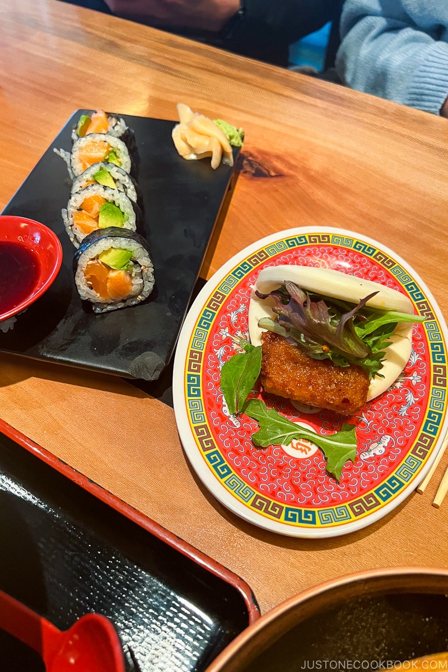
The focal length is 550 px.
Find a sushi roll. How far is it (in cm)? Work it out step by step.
Position in the image: (113, 269)
Edges: (113, 309), (114, 227)
Size in pixels = √((114 - 113)² + (309 - 227)²) = 82 px
True size ≈ 5.5 cm
Depth = focal length × true size / size in pixels = 550 × 5.5 / 82 = 36.9 cm
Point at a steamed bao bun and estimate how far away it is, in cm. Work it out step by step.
Position in the image: (344, 293)
Edges: (259, 275), (411, 340)
Size in pixels = √((411 - 259)² + (340 - 275)²) = 165 px
True size ≈ 9.7 cm
Depth = focal length × true size / size in pixels = 550 × 9.7 / 165 = 32.3 cm
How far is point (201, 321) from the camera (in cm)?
35.0
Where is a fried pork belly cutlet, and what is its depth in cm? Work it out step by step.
Position in the image: (311, 377)
Edges: (262, 357), (366, 400)
Size in pixels = √((366 - 262)² + (400 - 357)²) = 113 px
True size ≈ 6.4 cm
Depth = focal length × true size / size in pixels = 550 × 6.4 / 113 = 31.2 cm
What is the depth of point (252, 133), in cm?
47.7
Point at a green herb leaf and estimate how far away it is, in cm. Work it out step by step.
Position in the image: (290, 431)
Edges: (243, 411), (355, 456)
Size in pixels = √((355 - 243)² + (456 - 411)²) = 121 px
True size ≈ 6.8 cm
Depth = focal length × true size / size in pixels = 550 × 6.8 / 121 = 30.9 cm
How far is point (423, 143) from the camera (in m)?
0.454
